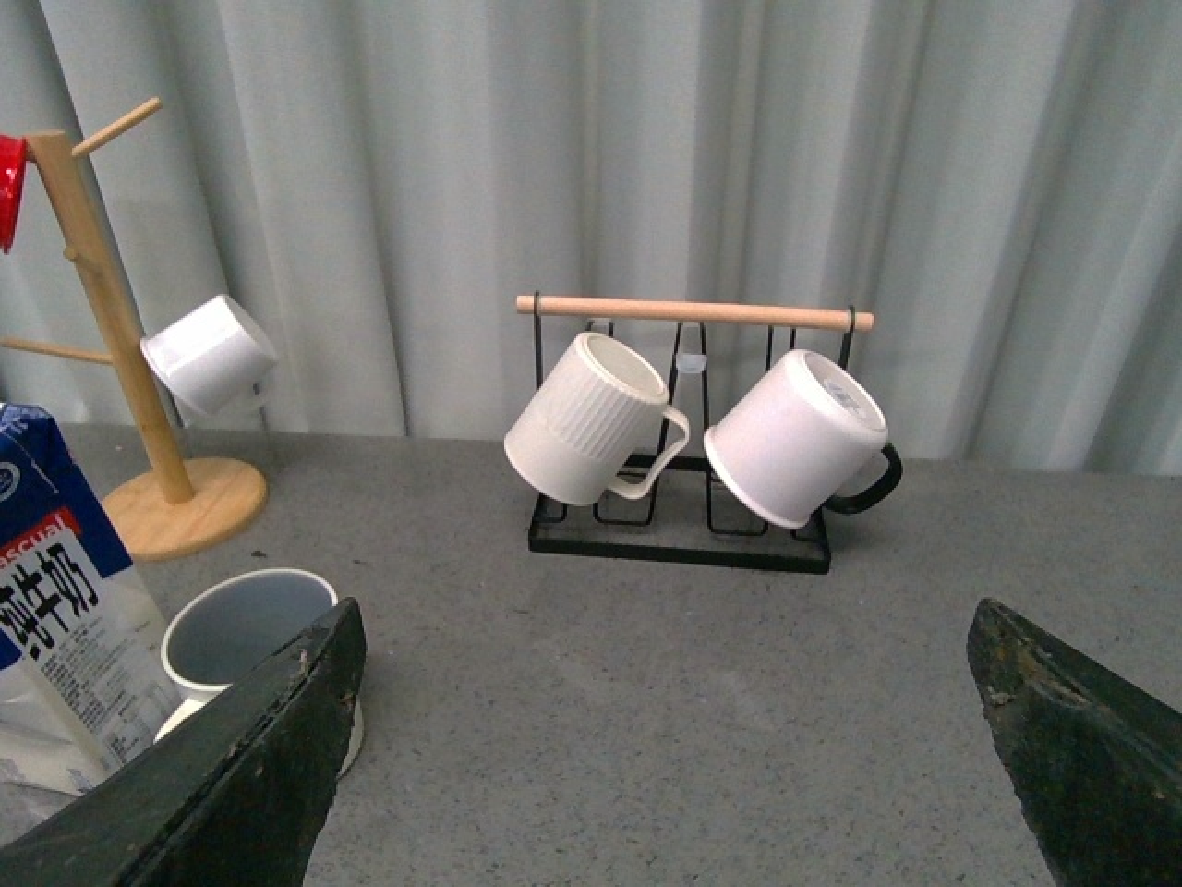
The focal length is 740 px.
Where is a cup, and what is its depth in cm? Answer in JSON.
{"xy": [601, 401], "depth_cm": 47.1}
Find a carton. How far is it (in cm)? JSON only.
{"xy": [87, 693], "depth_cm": 33.4}
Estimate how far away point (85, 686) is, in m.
0.333
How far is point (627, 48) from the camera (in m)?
0.539
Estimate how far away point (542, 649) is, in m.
0.475
